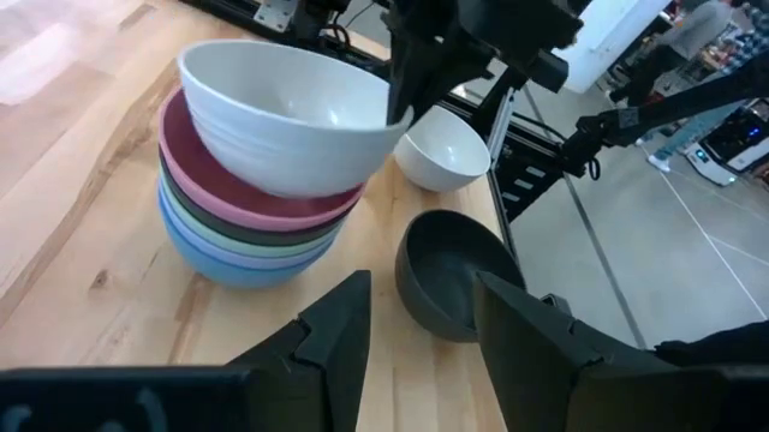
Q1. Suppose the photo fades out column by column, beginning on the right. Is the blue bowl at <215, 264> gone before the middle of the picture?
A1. No.

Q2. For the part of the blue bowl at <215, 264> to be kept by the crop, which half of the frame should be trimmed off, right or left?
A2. Right.

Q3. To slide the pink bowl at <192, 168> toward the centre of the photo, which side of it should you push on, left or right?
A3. Left.

